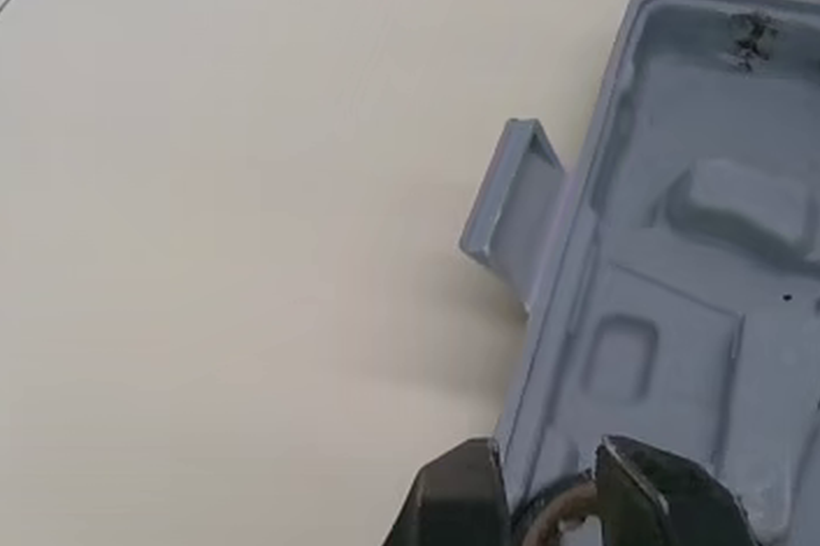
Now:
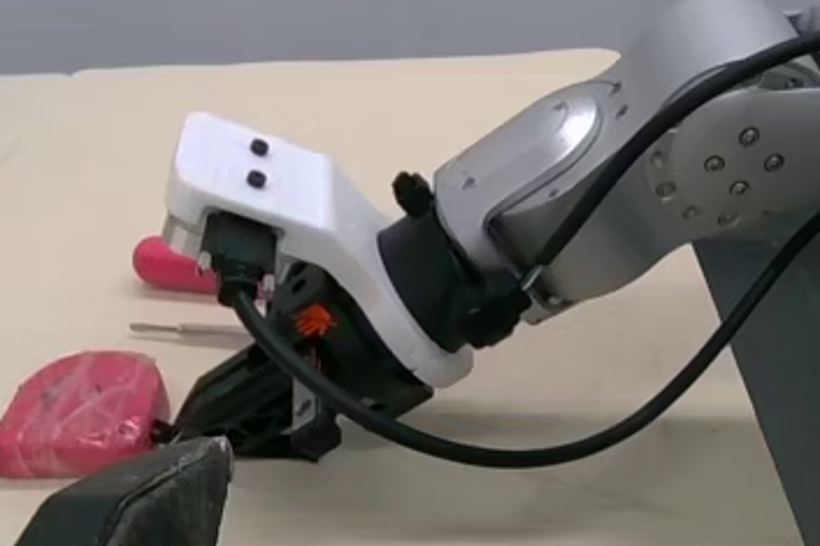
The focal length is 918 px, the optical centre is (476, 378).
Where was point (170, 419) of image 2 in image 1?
out of view
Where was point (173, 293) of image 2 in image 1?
out of view
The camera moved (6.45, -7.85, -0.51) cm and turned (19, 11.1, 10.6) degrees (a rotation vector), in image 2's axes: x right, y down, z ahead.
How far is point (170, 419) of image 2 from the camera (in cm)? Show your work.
Same point in image 1: out of view, so can't triangulate
Estimated depth ~ 35.8 cm
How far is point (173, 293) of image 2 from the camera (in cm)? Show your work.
Same point in image 1: out of view, so can't triangulate
Estimated depth ~ 42.7 cm
